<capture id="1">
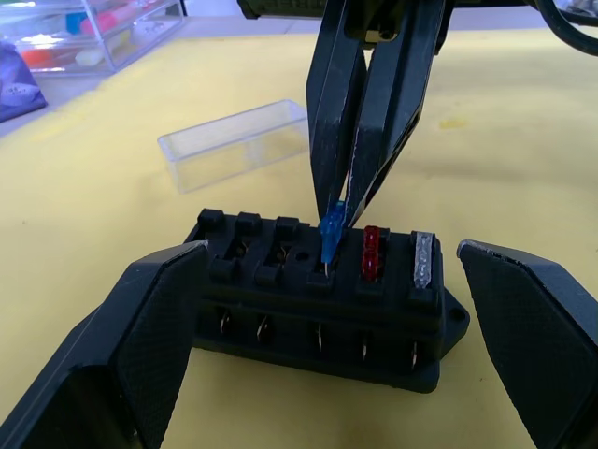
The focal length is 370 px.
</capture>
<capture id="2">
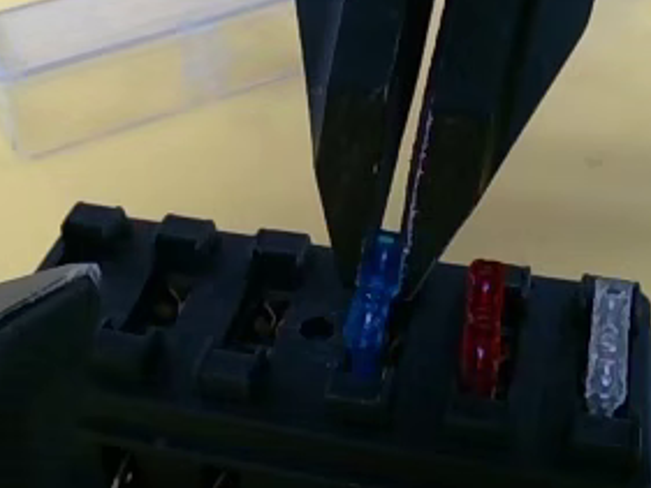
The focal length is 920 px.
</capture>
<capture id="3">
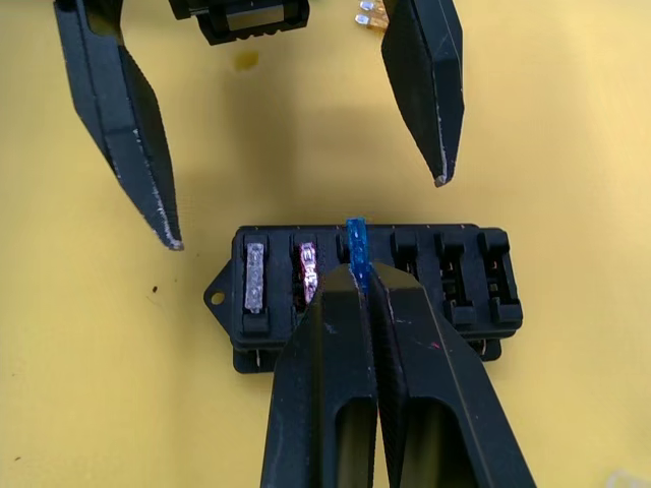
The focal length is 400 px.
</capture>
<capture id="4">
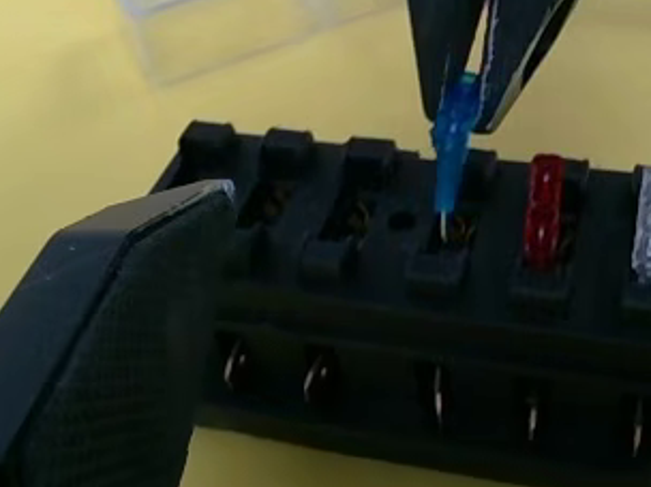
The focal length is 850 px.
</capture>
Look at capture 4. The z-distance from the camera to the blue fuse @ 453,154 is 11.7 cm.
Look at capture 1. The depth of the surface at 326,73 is 10.5 cm.
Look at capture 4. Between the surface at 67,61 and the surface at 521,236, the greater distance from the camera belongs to the surface at 67,61.
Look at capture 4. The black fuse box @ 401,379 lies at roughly 13.0 cm from the camera.
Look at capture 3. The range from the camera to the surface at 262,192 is 15.4 cm.
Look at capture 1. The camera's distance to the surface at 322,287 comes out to 11.0 cm.
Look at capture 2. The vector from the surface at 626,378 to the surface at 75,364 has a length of 6.7 cm.
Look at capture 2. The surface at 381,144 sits 10.6 cm from the camera.
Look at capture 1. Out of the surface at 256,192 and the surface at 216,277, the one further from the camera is the surface at 256,192.
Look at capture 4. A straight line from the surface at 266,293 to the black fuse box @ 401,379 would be 2.4 cm long.
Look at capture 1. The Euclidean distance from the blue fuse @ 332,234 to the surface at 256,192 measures 9.7 cm.
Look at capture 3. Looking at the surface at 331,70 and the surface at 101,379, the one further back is the surface at 331,70.
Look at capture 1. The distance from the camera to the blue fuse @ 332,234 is 11.4 cm.
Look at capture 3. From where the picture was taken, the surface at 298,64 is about 17.0 cm away.
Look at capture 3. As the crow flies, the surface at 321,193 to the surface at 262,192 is 2.2 cm.
